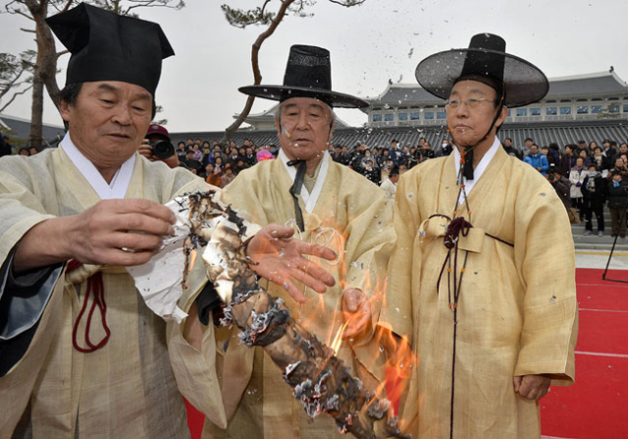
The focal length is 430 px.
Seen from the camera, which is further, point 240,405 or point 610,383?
point 610,383

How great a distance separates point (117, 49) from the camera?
4.51 ft

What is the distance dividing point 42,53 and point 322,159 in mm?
7822

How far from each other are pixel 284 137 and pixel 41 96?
1044cm

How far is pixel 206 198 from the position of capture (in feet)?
3.84

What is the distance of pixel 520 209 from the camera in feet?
6.96

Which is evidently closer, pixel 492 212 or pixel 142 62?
pixel 142 62

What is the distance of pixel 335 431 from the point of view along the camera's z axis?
2.15m

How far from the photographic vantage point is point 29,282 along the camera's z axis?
104cm

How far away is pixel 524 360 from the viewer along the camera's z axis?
79.2 inches

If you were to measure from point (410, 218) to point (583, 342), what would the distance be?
392cm

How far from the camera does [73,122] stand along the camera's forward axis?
4.58ft

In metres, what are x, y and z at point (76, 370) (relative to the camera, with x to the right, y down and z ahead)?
(-0.74, 0.47, 1.33)

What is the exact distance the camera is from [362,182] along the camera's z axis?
246 centimetres

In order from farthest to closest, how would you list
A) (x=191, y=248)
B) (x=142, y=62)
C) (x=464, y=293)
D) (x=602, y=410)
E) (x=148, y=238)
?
(x=602, y=410), (x=464, y=293), (x=142, y=62), (x=191, y=248), (x=148, y=238)

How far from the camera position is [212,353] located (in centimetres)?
150

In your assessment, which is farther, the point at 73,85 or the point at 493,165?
the point at 493,165

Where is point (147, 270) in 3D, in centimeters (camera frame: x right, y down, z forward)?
(-48, 15, 124)

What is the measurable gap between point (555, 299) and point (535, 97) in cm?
121

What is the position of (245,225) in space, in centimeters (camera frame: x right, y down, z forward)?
(-21, 2, 132)

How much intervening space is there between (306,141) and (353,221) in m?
0.51

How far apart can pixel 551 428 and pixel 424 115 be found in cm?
1682

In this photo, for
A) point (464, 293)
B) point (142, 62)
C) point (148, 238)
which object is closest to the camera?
point (148, 238)
